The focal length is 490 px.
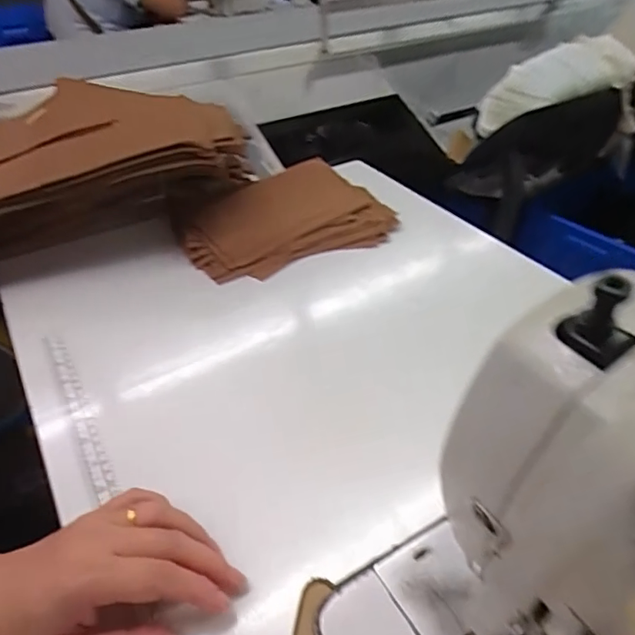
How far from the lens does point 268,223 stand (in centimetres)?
59.4

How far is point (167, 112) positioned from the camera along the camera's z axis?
0.63m

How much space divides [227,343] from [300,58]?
794 mm

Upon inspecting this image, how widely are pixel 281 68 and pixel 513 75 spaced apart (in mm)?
465

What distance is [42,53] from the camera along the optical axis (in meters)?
0.95

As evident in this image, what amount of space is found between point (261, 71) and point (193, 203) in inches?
20.20

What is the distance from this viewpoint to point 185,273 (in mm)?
554

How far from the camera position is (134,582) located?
24.9cm

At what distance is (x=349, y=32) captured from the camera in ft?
3.63

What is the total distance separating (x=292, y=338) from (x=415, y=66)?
34.12 inches

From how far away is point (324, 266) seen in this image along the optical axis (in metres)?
0.58

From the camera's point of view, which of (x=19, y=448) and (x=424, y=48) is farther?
(x=424, y=48)

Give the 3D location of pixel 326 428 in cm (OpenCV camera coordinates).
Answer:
(1.2, 15.5, 66.6)

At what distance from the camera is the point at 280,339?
0.59 meters

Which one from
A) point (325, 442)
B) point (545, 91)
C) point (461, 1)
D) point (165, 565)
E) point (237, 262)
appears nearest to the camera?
point (165, 565)

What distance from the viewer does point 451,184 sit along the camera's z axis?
138.2cm

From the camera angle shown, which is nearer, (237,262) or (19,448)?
(237,262)

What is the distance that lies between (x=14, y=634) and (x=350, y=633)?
18.4cm

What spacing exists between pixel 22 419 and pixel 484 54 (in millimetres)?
1368

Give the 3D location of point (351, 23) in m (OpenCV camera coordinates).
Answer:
(0.068, -0.617, 1.091)

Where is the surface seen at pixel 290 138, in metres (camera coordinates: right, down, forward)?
(-0.060, -0.375, 1.067)

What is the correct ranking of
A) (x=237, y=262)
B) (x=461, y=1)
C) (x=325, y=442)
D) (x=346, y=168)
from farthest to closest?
(x=461, y=1), (x=346, y=168), (x=325, y=442), (x=237, y=262)

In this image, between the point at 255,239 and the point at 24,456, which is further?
the point at 24,456
